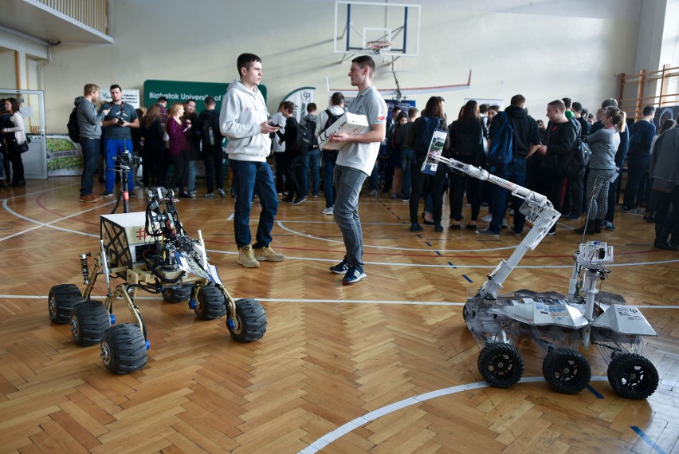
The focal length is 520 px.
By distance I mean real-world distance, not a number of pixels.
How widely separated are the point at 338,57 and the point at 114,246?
32.6 feet

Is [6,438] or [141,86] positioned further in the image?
[141,86]

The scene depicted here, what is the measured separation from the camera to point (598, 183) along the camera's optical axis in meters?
6.22

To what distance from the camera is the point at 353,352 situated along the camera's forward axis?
2.73 meters

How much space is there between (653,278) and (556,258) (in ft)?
2.73

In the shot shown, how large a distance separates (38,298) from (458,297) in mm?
2850

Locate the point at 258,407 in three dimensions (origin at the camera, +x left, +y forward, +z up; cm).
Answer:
(34, 216, -76)

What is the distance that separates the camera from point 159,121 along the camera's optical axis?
838 centimetres

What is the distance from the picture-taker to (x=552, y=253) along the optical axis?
5184mm

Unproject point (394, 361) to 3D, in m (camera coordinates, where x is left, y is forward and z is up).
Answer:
(-0.28, 2.63, -0.69)

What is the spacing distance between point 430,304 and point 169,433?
6.66 feet

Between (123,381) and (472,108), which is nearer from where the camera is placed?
(123,381)

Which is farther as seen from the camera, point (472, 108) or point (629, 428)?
point (472, 108)

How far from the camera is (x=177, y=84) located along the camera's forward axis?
11594mm

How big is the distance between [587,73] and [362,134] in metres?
11.0

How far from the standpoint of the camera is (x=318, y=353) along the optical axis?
2.70m

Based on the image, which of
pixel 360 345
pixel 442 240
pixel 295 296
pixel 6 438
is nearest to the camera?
pixel 6 438

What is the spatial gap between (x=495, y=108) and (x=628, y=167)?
7.13ft

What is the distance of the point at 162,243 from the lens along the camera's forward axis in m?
2.69

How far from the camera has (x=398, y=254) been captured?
4906 millimetres

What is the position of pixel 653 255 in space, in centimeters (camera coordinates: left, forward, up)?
(-317, 519, -29)

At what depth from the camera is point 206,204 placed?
24.9 ft

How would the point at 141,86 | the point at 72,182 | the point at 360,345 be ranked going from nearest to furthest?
the point at 360,345, the point at 72,182, the point at 141,86
